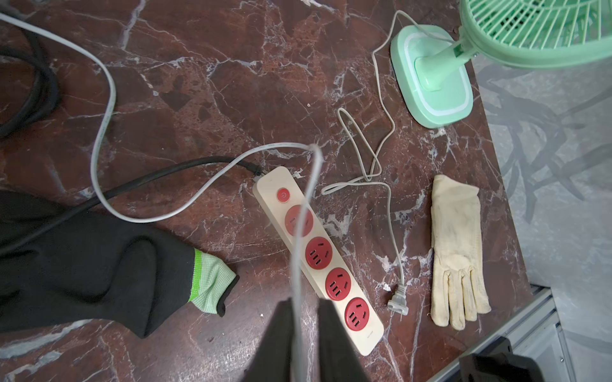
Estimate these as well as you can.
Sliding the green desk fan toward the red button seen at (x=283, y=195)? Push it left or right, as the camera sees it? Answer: Left
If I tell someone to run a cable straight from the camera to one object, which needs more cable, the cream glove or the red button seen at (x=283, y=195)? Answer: The cream glove
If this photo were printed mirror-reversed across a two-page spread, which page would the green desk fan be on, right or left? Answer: Left
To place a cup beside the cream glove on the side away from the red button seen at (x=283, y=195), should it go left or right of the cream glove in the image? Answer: Right
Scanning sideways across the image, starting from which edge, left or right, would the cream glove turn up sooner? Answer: Right
